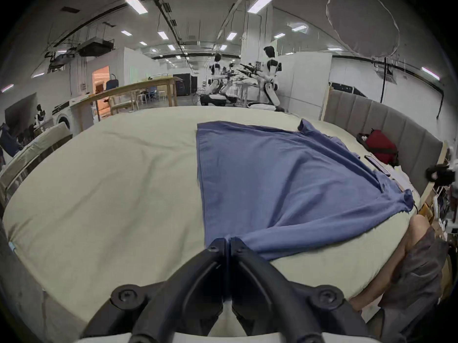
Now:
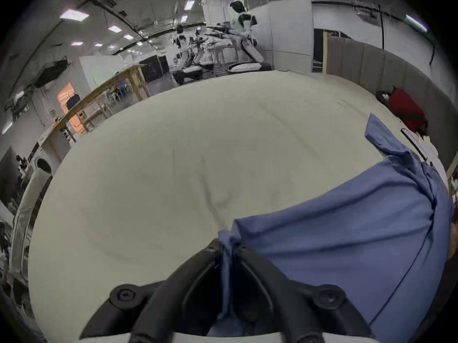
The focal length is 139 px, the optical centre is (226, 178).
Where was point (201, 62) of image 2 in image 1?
[227, 93]
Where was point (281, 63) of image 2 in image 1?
[293, 109]
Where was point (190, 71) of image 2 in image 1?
[215, 99]
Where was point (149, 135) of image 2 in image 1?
[189, 121]
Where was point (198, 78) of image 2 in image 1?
[220, 107]
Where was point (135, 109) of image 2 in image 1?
[174, 109]
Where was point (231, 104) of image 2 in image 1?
[238, 120]
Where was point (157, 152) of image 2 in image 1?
[195, 126]
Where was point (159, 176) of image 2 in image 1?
[196, 132]
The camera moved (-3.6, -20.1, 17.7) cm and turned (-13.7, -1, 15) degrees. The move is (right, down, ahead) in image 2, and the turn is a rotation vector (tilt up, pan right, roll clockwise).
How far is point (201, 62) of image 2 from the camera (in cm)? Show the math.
Same point in image 1: (227, 93)
Lens distortion: too large to triangulate
Depth ≈ 322.5 cm
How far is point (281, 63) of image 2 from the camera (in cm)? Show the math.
Same point in image 1: (293, 109)
Lens distortion: too large to triangulate
Depth ≈ 206.6 cm
